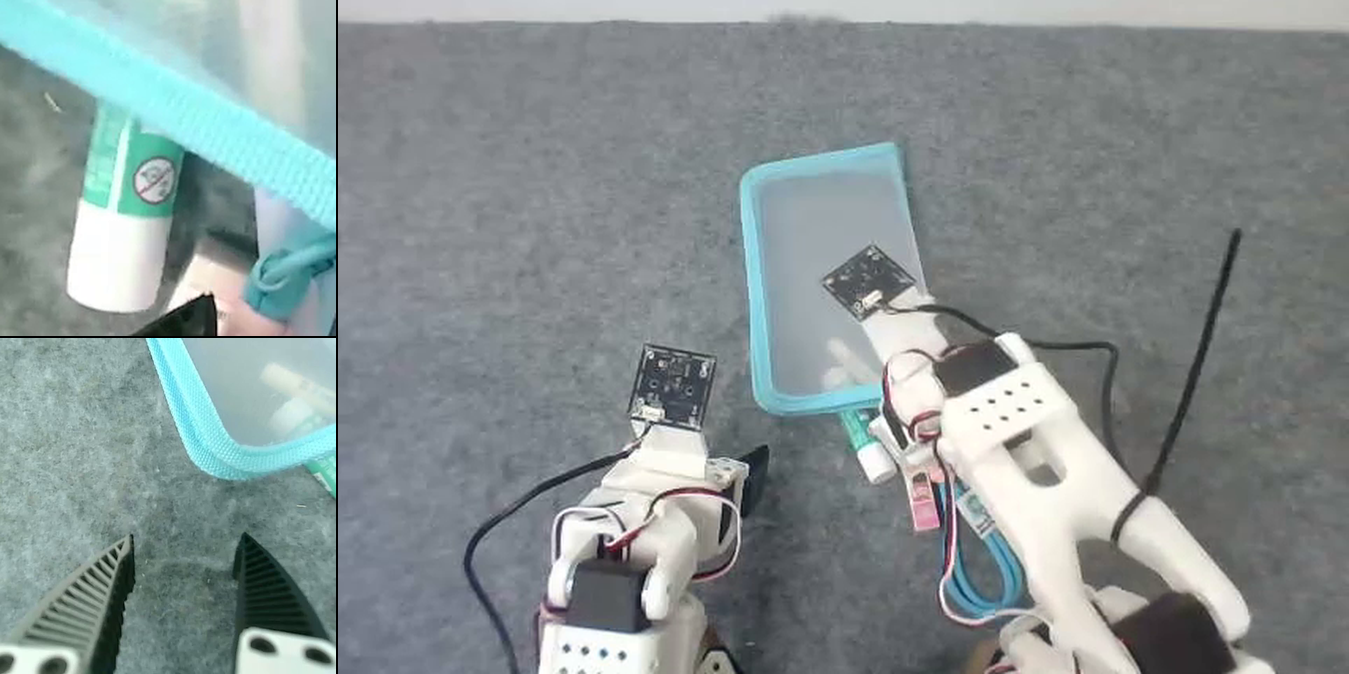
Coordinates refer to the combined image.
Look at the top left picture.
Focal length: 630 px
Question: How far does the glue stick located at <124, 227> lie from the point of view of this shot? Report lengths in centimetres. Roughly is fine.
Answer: 14 cm.

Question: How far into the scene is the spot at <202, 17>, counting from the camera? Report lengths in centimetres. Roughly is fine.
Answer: 14 cm.

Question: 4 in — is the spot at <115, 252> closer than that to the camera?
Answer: No.

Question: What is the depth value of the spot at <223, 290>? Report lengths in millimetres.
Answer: 141 mm.

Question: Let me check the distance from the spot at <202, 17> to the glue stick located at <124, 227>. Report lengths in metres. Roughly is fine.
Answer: 0.05 m.

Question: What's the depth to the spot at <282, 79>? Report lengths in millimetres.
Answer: 141 mm.

